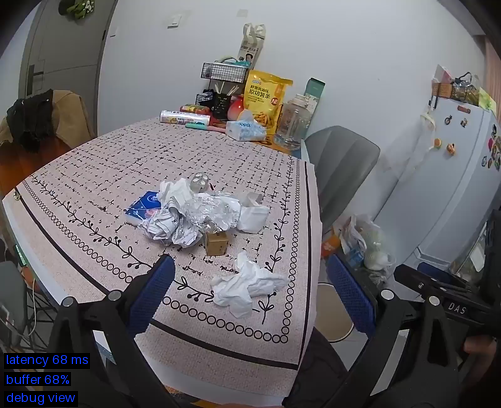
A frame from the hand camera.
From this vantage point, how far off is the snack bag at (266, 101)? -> I'd estimate 771 mm.
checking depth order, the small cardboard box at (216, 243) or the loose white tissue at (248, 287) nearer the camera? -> Pretty sure it's the loose white tissue.
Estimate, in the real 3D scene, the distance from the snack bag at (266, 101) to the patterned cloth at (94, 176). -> Roughly 728 mm in a straight line.
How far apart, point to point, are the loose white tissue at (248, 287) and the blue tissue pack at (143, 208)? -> I'd say 191 mm.
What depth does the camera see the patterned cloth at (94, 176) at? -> Maybe 309 mm.
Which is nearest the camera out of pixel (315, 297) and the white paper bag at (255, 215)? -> Looks like pixel (315, 297).
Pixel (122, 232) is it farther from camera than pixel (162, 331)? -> yep
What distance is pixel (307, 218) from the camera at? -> I'd say 390 mm.
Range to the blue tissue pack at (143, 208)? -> Maybe 258 mm.
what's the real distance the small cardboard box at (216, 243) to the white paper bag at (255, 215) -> That's roughly 83 mm.
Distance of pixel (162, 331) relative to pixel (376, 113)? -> Straight line: 1308 mm.
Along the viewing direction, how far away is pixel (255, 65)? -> 935 mm, roughly.
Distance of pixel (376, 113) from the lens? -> I'd say 890 mm.
